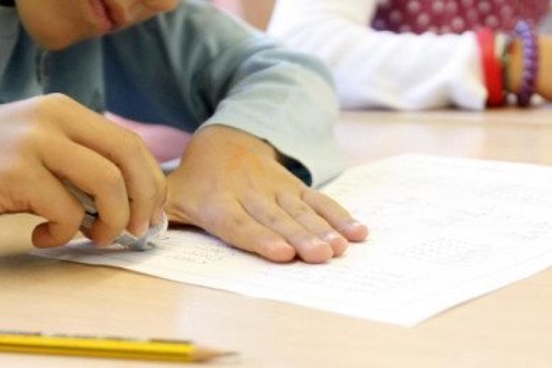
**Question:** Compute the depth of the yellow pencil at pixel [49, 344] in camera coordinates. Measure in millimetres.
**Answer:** 691 millimetres

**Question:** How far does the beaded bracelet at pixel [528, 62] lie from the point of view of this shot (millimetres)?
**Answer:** 1307 millimetres

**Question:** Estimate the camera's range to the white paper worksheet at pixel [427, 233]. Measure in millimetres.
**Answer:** 847 millimetres

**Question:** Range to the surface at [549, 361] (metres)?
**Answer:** 0.678 metres

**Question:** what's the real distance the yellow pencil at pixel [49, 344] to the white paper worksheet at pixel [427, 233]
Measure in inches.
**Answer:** 9.1 inches

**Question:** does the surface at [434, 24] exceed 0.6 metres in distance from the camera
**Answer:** yep

